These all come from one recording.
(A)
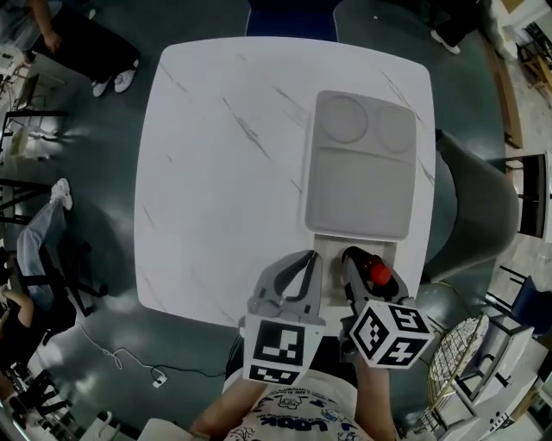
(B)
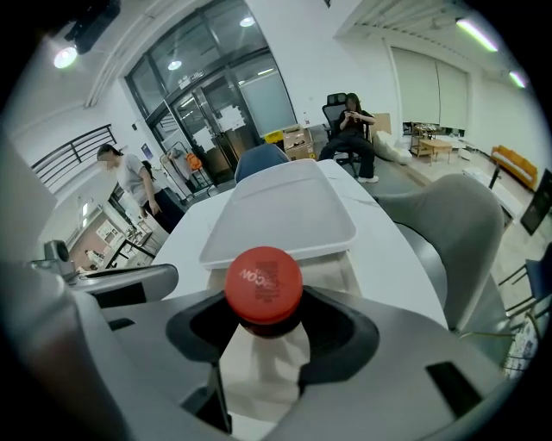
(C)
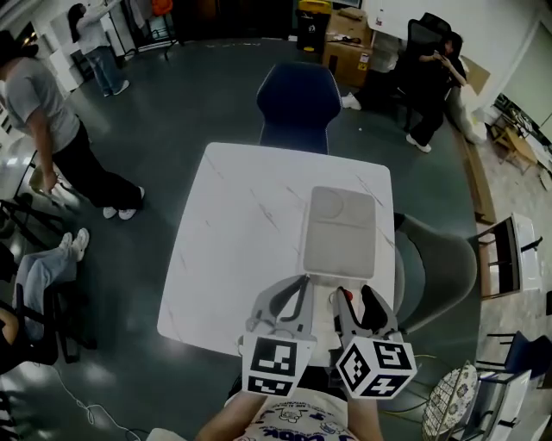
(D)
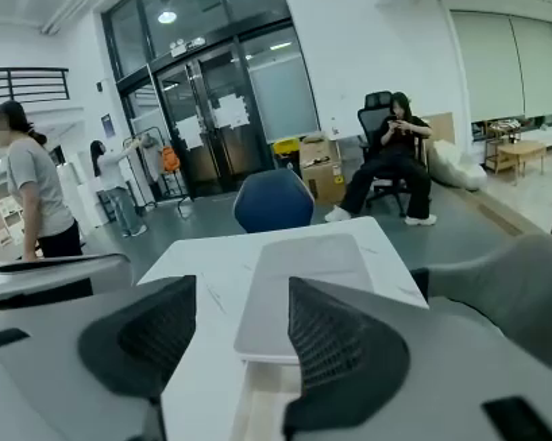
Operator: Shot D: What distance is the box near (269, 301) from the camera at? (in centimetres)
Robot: 31.9 centimetres
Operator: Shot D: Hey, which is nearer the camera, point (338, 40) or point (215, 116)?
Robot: point (338, 40)
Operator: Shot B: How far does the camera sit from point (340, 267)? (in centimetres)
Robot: 14.8 centimetres
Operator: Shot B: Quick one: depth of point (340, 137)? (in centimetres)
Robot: 138.7 centimetres
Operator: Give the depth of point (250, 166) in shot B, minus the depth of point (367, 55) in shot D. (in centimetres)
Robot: -119.8 centimetres
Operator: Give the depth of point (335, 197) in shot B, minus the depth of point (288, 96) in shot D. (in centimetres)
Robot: -256.8 centimetres
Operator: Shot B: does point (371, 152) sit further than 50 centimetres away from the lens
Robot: yes
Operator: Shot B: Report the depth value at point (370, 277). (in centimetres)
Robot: 13.9 centimetres
